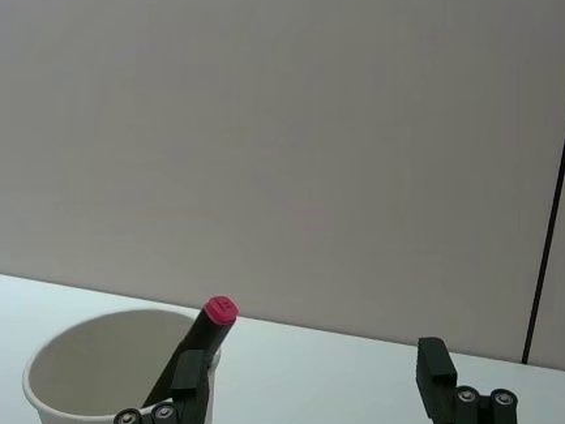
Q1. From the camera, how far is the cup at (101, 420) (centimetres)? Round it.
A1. 22 centimetres.

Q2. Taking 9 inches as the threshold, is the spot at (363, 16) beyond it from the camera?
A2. yes

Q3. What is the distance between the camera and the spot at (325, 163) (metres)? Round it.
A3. Looks like 0.42 metres.

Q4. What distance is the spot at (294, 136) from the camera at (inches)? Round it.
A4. It's about 17 inches away.

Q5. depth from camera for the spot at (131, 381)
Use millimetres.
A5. Maybe 293 millimetres.

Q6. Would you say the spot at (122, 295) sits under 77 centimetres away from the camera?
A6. yes

